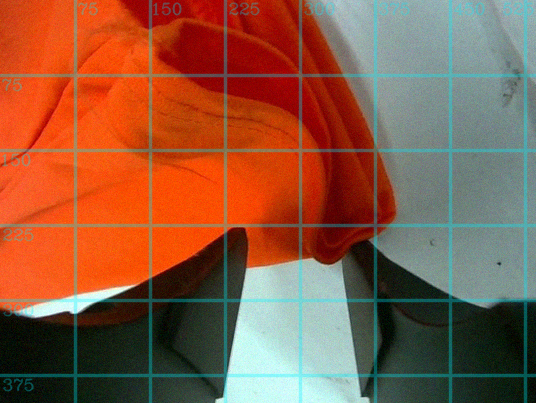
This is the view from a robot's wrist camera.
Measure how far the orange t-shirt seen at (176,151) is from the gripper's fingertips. 5.4 centimeters
